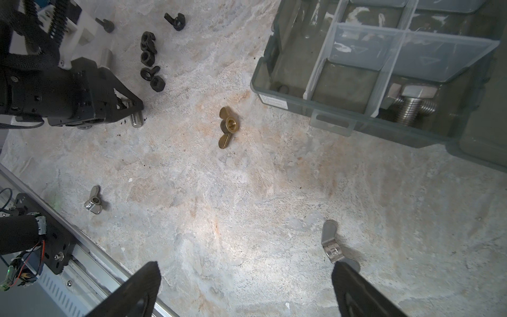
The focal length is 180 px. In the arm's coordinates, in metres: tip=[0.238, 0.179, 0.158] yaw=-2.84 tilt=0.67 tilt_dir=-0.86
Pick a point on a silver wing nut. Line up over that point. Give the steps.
Silver wing nut: pixel (332, 247)
Where the gripper would land: (277, 226)
Gap right in the image ≈ 0.063 m
Gap up in the image ≈ -0.017 m
Image right, in the arm's axes = (cos(yaw), sin(yaw)) = (cos(-2.84), sin(-2.84)) = (-0.955, -0.297)
Image up, in the arm's axes = (-sin(yaw), cos(yaw)) = (0.297, -0.955)
Move = gap right · image right + gap up · image up = 0.063 · (-0.955, -0.297) + (-0.017) · (0.297, -0.955) = (-0.065, -0.002) m
New position = tip + move = (0.238, 0.179) + (-0.065, -0.002) = (0.173, 0.177) m
Length of the move = √((-0.065)² + (-0.002)²) = 0.065 m
Already lined up (within 0.02 m)? 0.065 ≥ 0.02, so no
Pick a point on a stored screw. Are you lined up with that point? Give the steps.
Stored screw: pixel (408, 107)
Where the gripper would land: (277, 226)
Gap right in the image ≈ 0.138 m
Gap up in the image ≈ 0.117 m
Image right, in the arm's axes = (cos(yaw), sin(yaw)) = (cos(-2.84), sin(-2.84)) = (-0.955, -0.297)
Image up, in the arm's axes = (-sin(yaw), cos(yaw)) = (0.297, -0.955)
Move = gap right · image right + gap up · image up = 0.138 · (-0.955, -0.297) + 0.117 · (0.297, -0.955) = (-0.097, -0.153) m
New position = tip + move = (0.238, 0.179) + (-0.097, -0.153) = (0.141, 0.026) m
Length of the move = √((-0.097)² + (-0.153)²) = 0.181 m
Lined up (within 0.02 m)? 0.181 ≥ 0.02, so no
